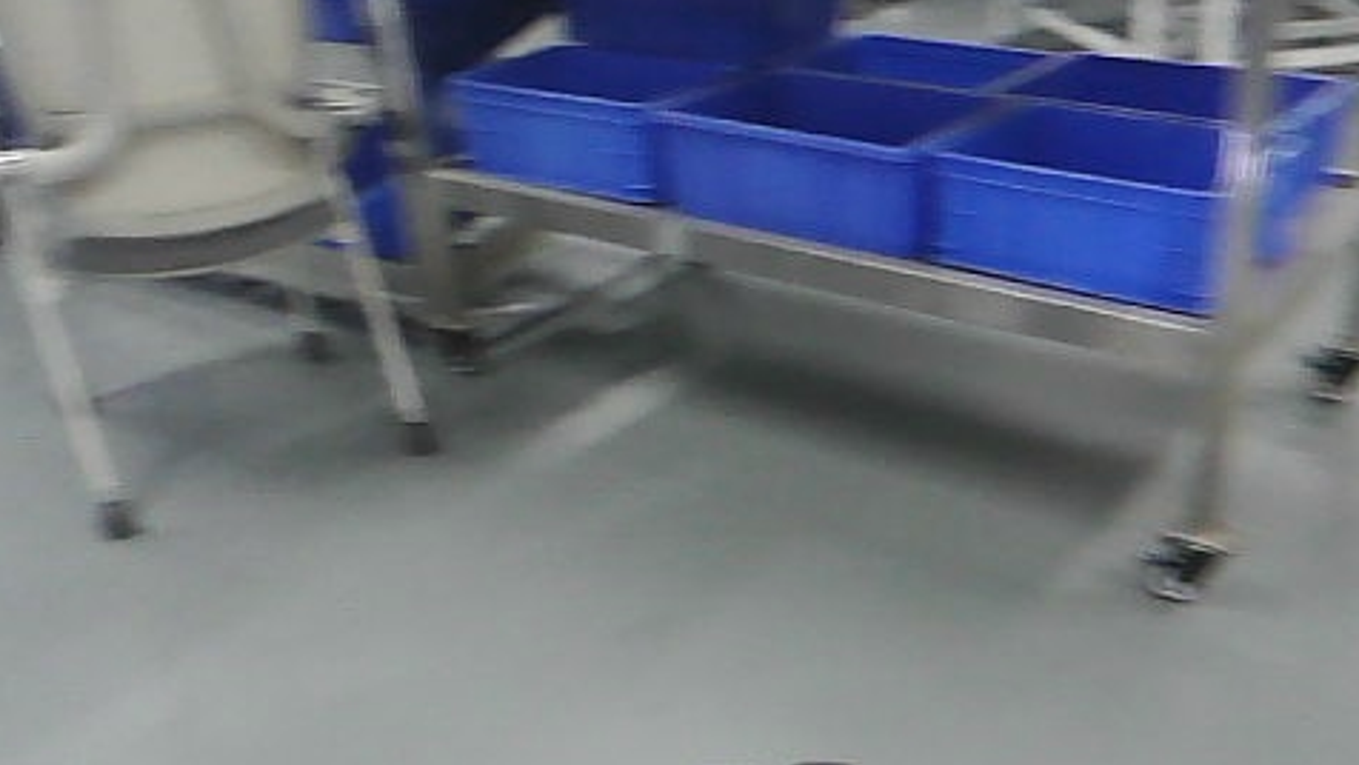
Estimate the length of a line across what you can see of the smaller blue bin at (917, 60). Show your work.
Actual span ≈ 38.7 cm
Endpoints: (819, 51), (1026, 72)
Span in pixels = √((1026 − 819)² + (72 − 51)²) = 208 px
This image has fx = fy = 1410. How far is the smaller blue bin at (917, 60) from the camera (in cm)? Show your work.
Depth = focal length × actual span ÷ span in pixels = 1410 × 38.7 ÷ 208 = 262.3 cm
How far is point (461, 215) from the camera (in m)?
2.643
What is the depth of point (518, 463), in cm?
234.4
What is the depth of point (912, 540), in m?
2.089
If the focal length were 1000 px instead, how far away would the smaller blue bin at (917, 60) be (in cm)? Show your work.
Depth = focal length × actual span ÷ span in pixels = 1000 × 38.7 ÷ 208 = 186.1 cm
